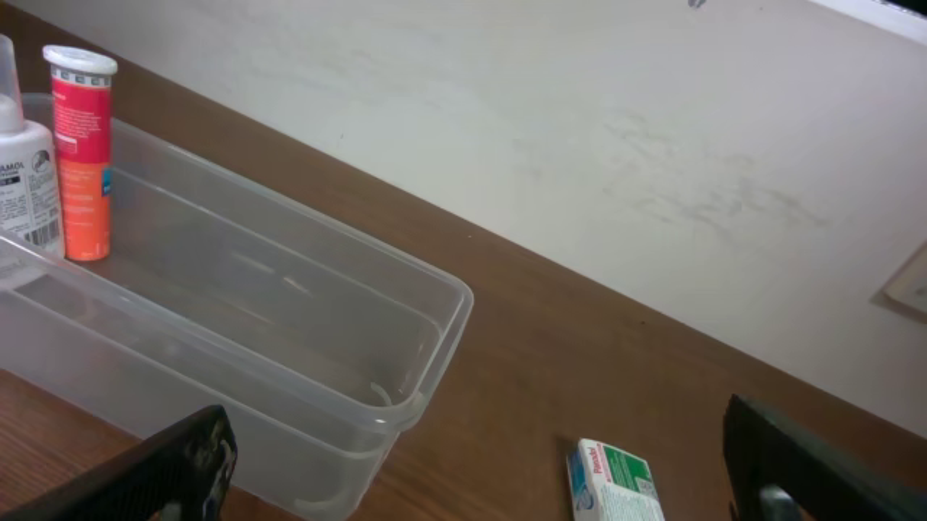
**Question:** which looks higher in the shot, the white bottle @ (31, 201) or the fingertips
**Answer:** The white bottle @ (31, 201)

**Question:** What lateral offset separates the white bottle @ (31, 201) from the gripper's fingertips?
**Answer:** 25 cm to the left

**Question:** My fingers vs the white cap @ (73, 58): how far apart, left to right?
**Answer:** 23 cm to the left

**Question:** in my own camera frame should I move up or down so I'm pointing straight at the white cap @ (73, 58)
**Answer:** Up

